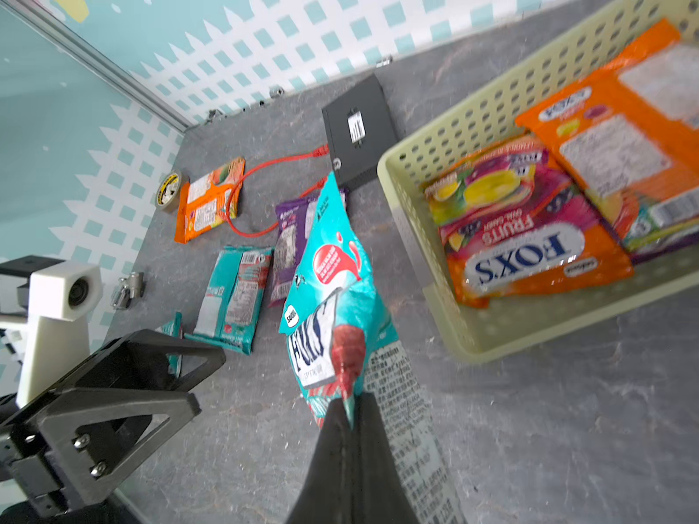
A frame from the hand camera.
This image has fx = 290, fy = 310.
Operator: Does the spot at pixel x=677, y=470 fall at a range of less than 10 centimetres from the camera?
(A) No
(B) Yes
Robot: A
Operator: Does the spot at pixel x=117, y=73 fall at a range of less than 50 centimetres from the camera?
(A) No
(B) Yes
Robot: A
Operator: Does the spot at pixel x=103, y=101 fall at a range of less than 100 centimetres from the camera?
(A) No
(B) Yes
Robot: B
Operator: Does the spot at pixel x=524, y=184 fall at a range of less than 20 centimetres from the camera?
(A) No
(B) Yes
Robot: A
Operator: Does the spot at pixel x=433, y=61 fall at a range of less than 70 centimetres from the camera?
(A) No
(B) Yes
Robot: B
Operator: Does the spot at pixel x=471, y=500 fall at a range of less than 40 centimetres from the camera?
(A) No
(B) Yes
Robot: B
